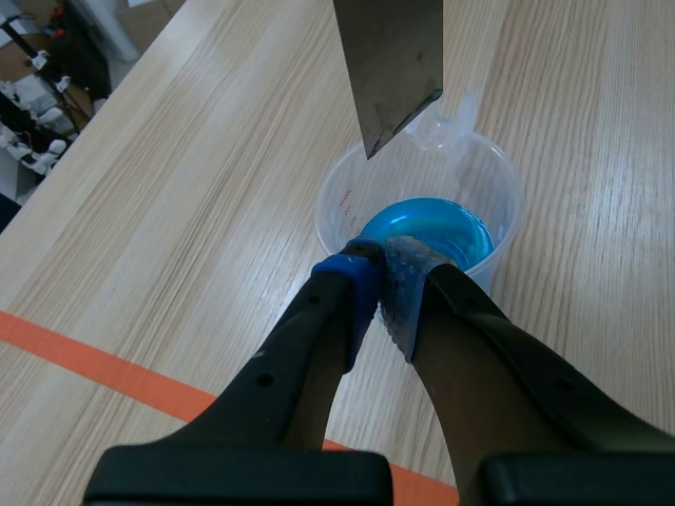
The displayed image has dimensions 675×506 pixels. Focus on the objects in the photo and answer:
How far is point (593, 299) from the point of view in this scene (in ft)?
0.753

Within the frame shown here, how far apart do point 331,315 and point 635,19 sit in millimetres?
396

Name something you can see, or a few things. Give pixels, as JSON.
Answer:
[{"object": "plate", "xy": [393, 63]}]

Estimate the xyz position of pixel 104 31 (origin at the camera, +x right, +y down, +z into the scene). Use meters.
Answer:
(-1.029, -1.001, 1.786)

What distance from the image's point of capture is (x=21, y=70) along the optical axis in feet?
5.360

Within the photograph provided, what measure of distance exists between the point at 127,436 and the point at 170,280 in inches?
4.28

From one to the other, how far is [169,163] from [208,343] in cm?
19.0

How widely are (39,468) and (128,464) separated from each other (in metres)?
0.292

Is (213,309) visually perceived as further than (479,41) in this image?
No

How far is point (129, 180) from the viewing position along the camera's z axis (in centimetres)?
37.9

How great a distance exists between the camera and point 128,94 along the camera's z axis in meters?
0.454

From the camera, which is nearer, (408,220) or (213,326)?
(408,220)

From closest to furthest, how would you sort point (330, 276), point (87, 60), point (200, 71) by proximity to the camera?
point (330, 276), point (200, 71), point (87, 60)

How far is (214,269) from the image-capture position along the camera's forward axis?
0.304 metres

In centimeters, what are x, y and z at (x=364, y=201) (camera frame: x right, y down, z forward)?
(1.3, -3.3, 23.2)

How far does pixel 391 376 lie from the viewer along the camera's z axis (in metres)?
0.235

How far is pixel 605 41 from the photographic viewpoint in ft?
1.065

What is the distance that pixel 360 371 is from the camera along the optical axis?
24.1 centimetres
